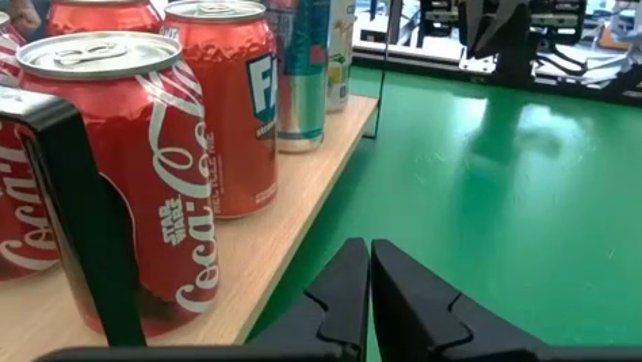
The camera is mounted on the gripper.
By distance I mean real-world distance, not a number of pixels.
Query: Report the point-to-point distance between the point at (597, 231) and the point at (459, 10). Say it as you would aloud.
Result: twenty-nine centimetres
Query: Report the depth value at the point at (459, 10). Say it as you would aloud.
Result: fifty-two centimetres
Query: Looking at this photo, what's the depth of the point at (289, 42)? Say it as you would aloud.
Result: thirty-three centimetres
Query: Tell me the distance from the viewpoint to the point at (300, 77). Say it as you would aloud.
Result: thirty-four centimetres
Query: What depth would a depth sensor at the camera report for the point at (146, 258)? Say it as you would aloud.
Result: eighteen centimetres
Query: Find the distance between the point at (23, 67) and the point at (146, 258). Say it as you would aloud.
Result: eight centimetres
